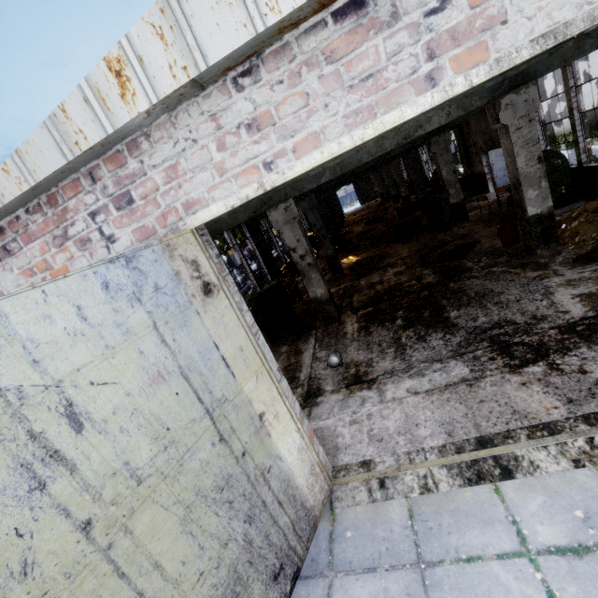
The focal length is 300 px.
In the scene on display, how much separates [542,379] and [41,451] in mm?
5661

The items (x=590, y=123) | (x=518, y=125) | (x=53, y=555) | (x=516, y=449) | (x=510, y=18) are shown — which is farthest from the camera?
(x=590, y=123)

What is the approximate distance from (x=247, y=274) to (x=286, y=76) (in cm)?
1029

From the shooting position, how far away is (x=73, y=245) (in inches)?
137

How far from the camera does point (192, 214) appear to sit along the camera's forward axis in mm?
3154

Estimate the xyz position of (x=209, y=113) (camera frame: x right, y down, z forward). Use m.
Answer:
(-0.83, -1.73, 2.80)

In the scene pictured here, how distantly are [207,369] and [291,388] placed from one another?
435 cm

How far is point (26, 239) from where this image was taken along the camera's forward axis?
3553 mm

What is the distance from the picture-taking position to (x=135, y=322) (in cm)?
248

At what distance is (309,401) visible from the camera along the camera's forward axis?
623 centimetres

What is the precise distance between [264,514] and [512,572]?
2.35 m

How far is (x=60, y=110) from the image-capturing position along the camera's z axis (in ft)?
9.00

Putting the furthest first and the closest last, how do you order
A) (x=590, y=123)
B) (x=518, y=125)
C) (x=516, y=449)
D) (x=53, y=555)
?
1. (x=590, y=123)
2. (x=518, y=125)
3. (x=516, y=449)
4. (x=53, y=555)

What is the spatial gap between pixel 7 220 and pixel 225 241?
19822 mm

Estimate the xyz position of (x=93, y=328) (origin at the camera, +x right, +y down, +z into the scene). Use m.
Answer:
(-1.53, 0.22, 2.23)

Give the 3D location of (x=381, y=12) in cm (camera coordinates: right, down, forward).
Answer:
(66, -227, 237)

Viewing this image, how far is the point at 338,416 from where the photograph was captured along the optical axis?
5.44m

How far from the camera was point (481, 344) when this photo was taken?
5.55 m

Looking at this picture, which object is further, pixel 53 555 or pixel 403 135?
pixel 403 135

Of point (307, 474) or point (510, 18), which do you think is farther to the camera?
point (307, 474)

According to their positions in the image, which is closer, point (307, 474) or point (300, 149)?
point (300, 149)

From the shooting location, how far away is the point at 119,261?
2.47 meters

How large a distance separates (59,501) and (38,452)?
1.11 ft
